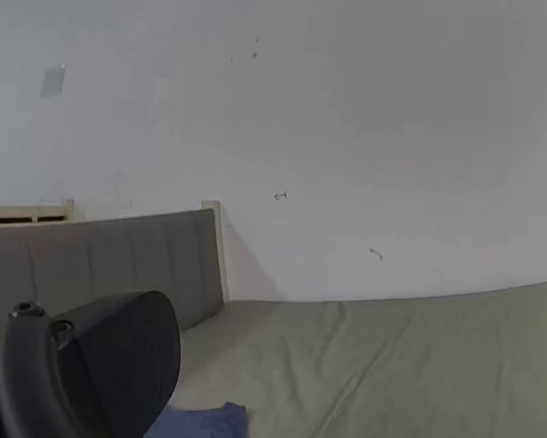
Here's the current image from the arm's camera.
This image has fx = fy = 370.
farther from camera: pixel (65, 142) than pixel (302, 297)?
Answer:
yep
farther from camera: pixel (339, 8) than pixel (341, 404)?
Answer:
yep
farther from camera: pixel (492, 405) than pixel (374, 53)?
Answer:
nope
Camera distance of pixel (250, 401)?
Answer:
The depth is 28.2 inches.
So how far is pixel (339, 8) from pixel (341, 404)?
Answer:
About 50.4 inches.
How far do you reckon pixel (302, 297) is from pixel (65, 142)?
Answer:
Approximately 56.2 inches.
